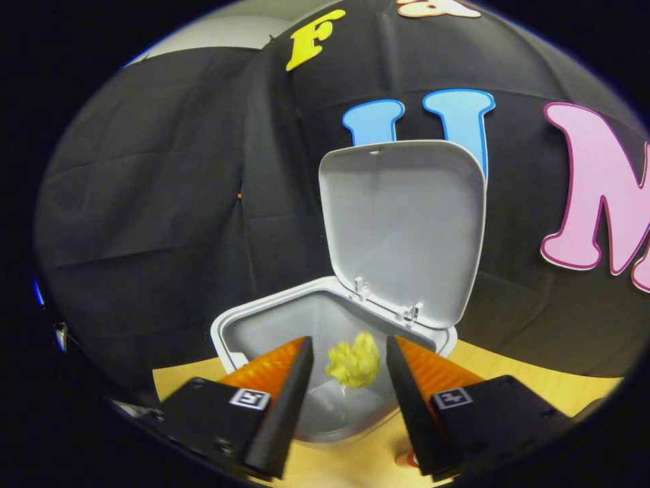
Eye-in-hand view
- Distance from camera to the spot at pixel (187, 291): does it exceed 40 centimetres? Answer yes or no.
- Yes
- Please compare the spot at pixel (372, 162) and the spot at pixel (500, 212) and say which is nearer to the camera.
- The spot at pixel (372, 162)
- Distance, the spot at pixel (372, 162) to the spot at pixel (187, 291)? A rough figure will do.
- 87 centimetres
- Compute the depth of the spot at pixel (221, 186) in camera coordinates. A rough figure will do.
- 65 centimetres
